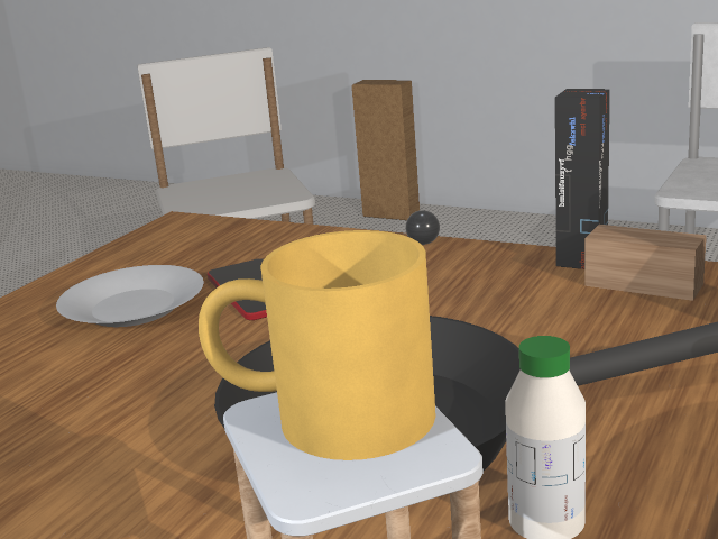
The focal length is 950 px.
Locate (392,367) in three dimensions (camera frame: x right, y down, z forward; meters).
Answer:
(0.015, 0.043, 0.419)

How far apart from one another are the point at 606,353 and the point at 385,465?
32.7cm

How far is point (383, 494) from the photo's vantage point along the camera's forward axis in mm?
404

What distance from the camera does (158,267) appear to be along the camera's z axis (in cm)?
105.6

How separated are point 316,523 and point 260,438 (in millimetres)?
72

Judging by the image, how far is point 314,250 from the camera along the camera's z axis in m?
0.467

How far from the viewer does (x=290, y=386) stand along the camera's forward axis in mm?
431

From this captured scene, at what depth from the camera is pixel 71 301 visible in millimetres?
993

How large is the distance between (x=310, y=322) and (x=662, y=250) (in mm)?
581

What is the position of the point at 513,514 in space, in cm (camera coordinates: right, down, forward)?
(9.8, 15.6, 60.2)

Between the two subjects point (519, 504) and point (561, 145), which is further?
point (561, 145)

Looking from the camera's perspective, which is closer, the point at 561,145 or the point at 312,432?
the point at 312,432

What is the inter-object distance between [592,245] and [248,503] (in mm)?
546

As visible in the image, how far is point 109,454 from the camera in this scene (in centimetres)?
73.1

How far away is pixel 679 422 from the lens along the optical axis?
2.319 ft

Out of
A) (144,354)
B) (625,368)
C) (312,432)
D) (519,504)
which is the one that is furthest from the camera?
(144,354)

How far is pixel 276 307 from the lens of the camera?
41.9 cm
